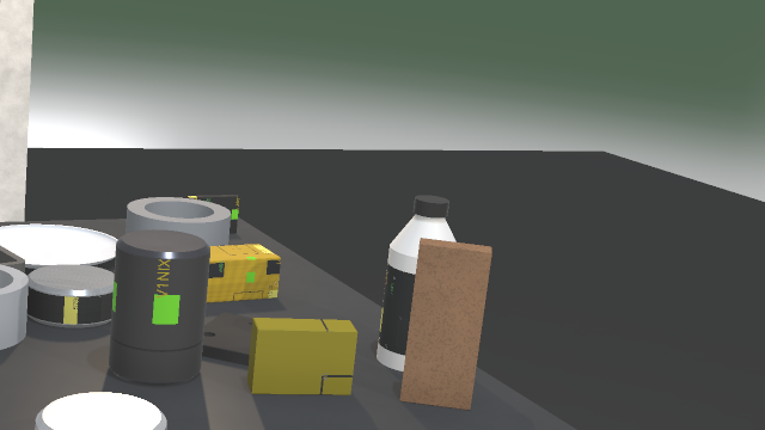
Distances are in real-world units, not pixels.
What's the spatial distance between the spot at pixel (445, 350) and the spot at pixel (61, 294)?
approximately 34.1 centimeters
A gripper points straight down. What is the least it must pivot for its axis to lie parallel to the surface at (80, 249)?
approximately 89 degrees
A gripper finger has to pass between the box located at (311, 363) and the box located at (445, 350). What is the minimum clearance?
approximately 4.0 centimeters
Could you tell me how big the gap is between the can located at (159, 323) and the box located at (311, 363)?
approximately 3.9 centimeters
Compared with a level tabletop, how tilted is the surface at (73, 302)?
approximately 90 degrees
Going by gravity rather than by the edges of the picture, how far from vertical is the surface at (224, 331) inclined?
approximately 90 degrees
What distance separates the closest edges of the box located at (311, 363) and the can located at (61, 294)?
approximately 16.7 centimeters
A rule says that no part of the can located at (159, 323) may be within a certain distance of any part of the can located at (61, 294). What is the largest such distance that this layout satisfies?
approximately 7.1 centimeters
